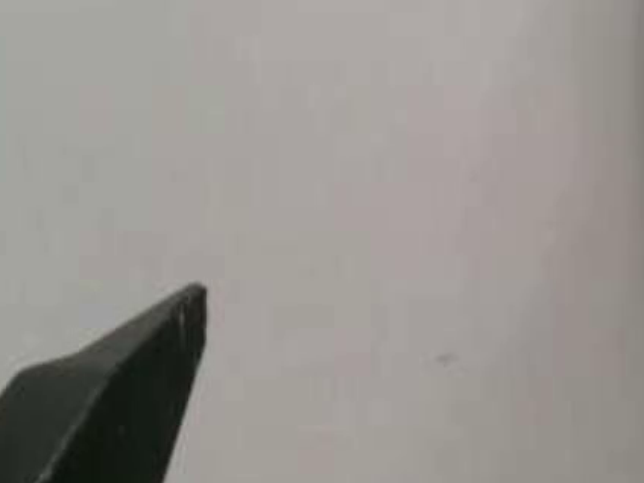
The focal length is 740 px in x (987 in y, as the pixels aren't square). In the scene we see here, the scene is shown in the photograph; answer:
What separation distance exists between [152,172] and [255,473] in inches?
5.39

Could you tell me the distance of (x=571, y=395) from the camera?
380 mm

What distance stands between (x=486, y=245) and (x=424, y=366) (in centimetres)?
6.0

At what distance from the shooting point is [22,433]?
0.10 meters

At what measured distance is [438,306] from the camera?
15.50 inches

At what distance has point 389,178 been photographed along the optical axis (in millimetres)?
394

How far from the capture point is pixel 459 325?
392 mm

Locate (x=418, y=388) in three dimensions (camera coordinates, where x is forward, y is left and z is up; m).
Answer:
(0.400, -0.053, -0.060)

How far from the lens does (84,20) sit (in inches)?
16.94

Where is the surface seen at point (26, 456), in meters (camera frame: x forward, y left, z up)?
(0.092, 0.033, -0.019)

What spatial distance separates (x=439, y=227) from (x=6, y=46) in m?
0.25

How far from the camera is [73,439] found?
0.307 feet

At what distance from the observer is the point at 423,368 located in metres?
0.40

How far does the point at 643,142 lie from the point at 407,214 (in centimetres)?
12.5

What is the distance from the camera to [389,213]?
396 mm

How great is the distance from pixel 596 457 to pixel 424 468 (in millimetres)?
93

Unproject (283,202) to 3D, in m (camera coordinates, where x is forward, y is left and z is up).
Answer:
(0.410, 0.019, 0.015)

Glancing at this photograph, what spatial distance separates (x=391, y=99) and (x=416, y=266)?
0.07m
